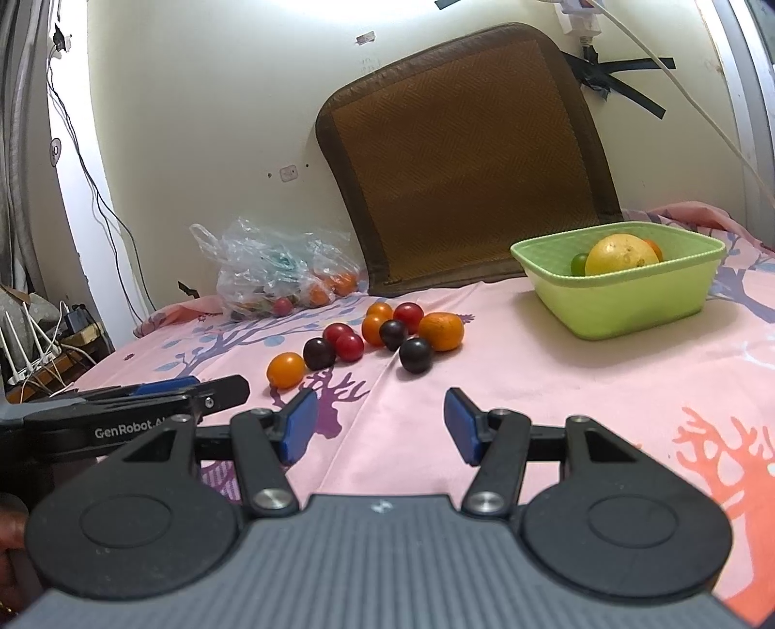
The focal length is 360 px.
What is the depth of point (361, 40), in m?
0.443
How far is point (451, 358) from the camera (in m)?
0.277
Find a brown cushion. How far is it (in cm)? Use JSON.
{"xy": [466, 149], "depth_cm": 45.1}
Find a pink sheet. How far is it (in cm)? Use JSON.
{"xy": [380, 444], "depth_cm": 19.8}
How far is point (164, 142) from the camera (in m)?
0.629
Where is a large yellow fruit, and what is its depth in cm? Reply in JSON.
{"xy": [620, 252], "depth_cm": 22.7}
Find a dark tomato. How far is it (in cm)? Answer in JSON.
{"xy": [318, 352], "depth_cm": 31.8}
